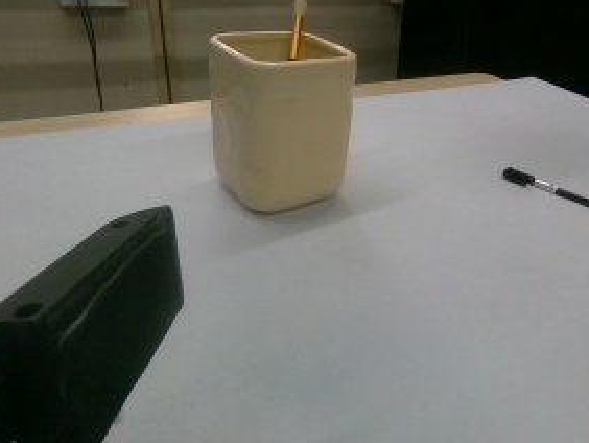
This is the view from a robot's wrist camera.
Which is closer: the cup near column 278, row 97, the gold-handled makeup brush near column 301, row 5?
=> The cup, by the look of it.
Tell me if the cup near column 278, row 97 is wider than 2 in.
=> yep
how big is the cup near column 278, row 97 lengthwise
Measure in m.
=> My estimate is 0.136 m.
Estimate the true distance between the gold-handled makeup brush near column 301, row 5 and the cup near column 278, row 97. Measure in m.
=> I get 0.106 m.
